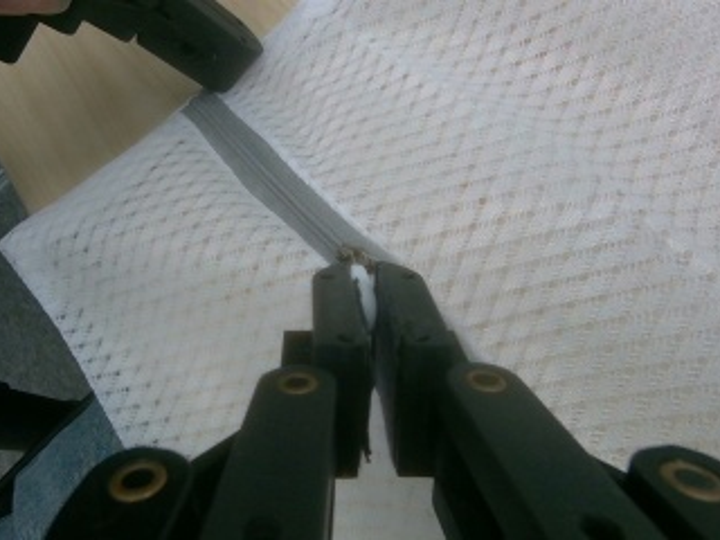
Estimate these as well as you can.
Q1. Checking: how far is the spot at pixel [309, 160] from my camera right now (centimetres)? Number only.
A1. 17.2

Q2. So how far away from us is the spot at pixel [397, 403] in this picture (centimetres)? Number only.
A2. 7.8

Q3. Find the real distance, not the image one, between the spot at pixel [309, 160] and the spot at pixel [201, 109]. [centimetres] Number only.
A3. 5.0

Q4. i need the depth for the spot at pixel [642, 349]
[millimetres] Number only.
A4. 138

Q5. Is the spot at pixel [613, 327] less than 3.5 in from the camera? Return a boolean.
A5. False

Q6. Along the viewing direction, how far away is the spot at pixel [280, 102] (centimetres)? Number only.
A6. 17.9

